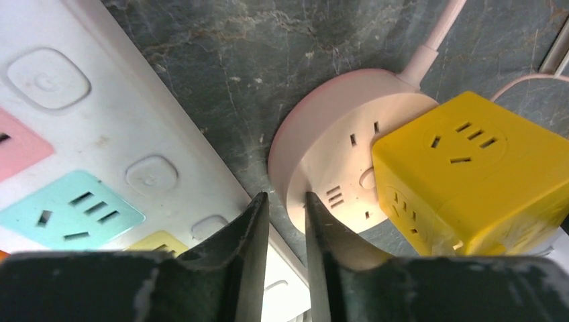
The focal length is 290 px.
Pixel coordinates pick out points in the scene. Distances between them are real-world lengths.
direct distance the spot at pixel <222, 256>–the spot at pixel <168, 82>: 7.9 cm
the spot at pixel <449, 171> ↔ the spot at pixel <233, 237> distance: 8.7 cm
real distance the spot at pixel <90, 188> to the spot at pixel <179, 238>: 4.5 cm
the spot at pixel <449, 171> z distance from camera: 11.4 cm
